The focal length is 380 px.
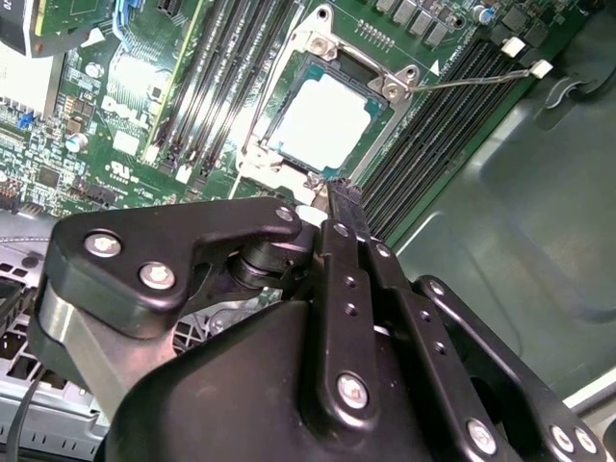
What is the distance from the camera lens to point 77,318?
6.9cm

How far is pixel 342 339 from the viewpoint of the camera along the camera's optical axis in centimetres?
7.4

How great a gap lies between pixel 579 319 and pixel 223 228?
13.4 centimetres

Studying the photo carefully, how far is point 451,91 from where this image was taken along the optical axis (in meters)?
0.211

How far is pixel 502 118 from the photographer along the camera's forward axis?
22.3cm

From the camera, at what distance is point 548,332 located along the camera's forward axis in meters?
0.148

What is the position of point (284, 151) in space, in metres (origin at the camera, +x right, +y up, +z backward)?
(-0.013, 0.045, -0.222)

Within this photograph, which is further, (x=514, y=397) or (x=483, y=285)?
(x=483, y=285)

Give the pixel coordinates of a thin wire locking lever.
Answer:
[481, 80]

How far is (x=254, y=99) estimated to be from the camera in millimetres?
210

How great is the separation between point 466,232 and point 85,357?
0.648 feet

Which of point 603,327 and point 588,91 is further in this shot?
point 588,91

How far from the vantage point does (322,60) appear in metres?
0.198

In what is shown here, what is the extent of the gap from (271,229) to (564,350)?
0.388ft

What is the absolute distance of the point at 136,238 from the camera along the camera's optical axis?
0.077m

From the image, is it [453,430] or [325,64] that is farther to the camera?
[325,64]

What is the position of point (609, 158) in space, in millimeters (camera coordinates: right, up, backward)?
(128, 30, -159)

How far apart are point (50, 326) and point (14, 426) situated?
0.205m
